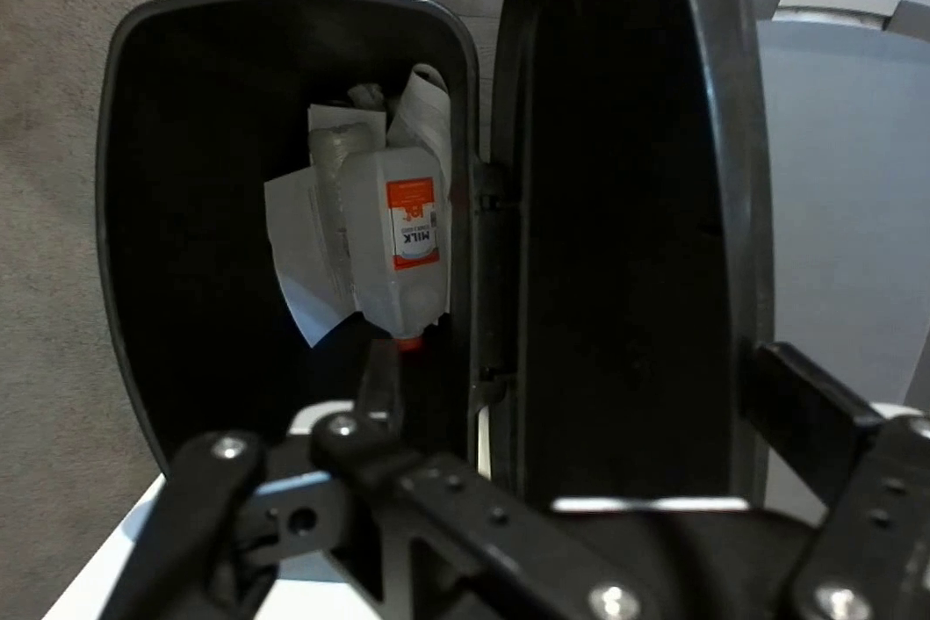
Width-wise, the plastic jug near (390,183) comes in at 11.7 cm.
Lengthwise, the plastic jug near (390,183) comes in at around 24.9 cm.
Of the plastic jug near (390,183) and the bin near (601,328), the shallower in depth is the bin.
